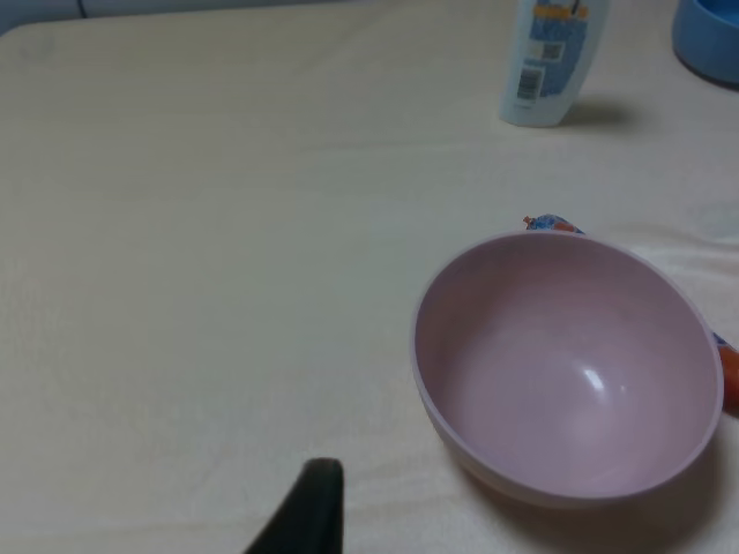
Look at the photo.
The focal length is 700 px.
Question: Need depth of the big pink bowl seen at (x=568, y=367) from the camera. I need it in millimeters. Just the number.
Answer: 397

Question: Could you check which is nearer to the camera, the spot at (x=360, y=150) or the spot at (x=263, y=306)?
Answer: spot at (x=263, y=306)

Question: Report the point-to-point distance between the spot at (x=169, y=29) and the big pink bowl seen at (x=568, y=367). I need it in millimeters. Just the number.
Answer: 449

